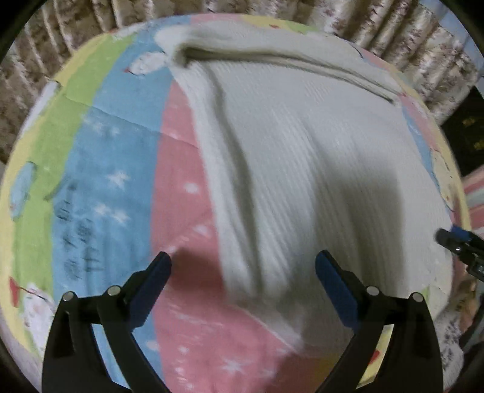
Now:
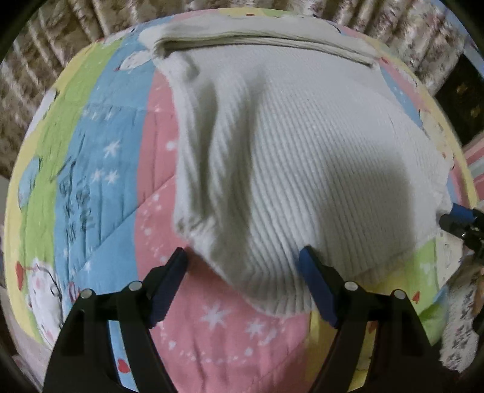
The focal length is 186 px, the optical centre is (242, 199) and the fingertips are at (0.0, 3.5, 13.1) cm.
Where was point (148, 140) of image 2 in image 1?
[163, 176]
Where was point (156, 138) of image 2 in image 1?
[173, 175]
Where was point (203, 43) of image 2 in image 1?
[226, 56]
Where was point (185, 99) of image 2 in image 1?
[210, 129]
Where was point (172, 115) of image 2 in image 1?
[194, 148]
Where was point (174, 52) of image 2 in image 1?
[195, 62]
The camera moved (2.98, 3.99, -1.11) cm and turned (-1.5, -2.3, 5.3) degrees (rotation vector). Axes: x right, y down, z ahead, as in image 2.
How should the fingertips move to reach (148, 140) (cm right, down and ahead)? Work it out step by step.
Same point in image 1: (163, 176)
Lens distortion: too large to triangulate
Depth ≈ 15.7 cm
Right of the camera ≈ -9.0 cm
Down from the camera ≈ -5.7 cm
From the fingertips = (right, down, depth) - fingertips = (-9.0, -5.7, 15.7) - (0.0, 3.5, 13.1) = (-9.0, -9.2, 2.6) cm
Is that point where the fingertips would close? no
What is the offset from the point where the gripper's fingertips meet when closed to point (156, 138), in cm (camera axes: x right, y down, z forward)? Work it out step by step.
Same point in image 1: (173, 175)
Lens distortion: too large to triangulate
Depth ≈ 15.9 cm
Right of the camera ≈ -8.3 cm
Down from the camera ≈ -5.9 cm
From the fingertips = (right, down, depth) - fingertips = (-8.3, -5.9, 15.9) - (0.0, 3.5, 13.1) = (-8.3, -9.4, 2.8) cm
Is that point where the fingertips would close? no
